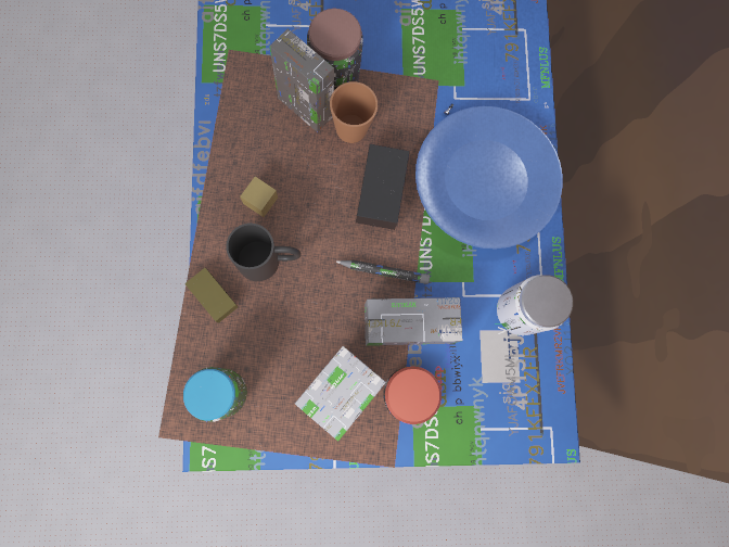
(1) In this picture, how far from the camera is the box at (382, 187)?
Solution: 966 millimeters.
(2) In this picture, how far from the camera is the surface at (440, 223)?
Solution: 988 millimeters.
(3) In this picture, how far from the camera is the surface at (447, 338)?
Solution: 907 millimeters.
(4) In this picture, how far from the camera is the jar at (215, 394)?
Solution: 821 millimeters.
